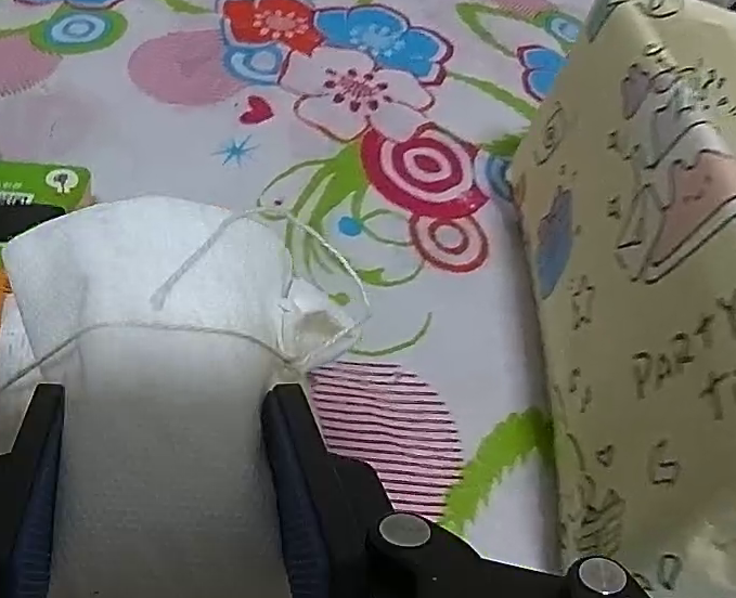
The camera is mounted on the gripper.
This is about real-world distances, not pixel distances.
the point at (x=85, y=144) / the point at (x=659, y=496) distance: 22.9 cm
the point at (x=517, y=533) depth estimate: 17.7 cm
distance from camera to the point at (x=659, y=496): 13.3 cm
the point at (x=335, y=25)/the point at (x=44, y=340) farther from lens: the point at (x=335, y=25)
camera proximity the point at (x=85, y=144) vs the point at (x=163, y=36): the point at (x=85, y=144)
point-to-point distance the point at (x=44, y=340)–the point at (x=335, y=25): 26.7 cm
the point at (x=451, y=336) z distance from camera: 21.5 cm
